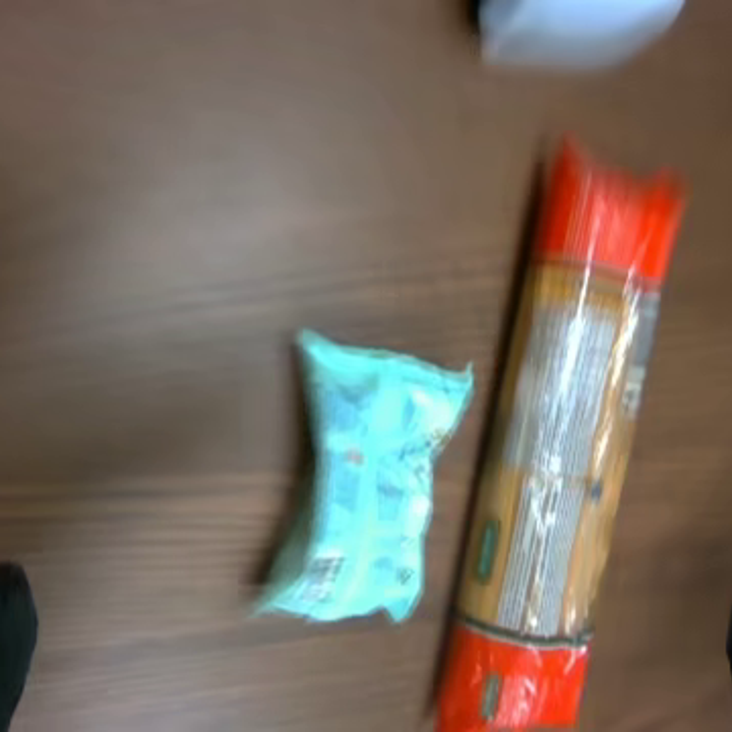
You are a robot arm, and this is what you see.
tool tip to the green packet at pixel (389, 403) along axis (centimetres): 18.7
the green packet offset from gripper (L/R) (centimetres): 0.8 right
